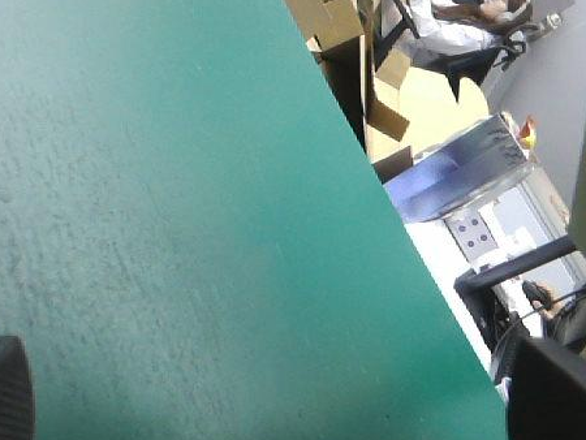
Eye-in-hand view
> Find which of the point at (39, 363) and the point at (77, 169) lies farther from the camera.
The point at (77, 169) is the farther one.
> checking depth order, the point at (343, 344) or the point at (543, 393) nearer the camera?
The nearer one is the point at (543, 393).
> Depth estimate for the point at (81, 72), please. No need to be exact.
Roughly 17 inches.
> What's the camera depth reading for the point at (25, 146)? No need to be exact.
The depth is 14 inches.
> What distance is the point at (29, 34) from the camera at? No need to be exact.
It's about 16 inches away.
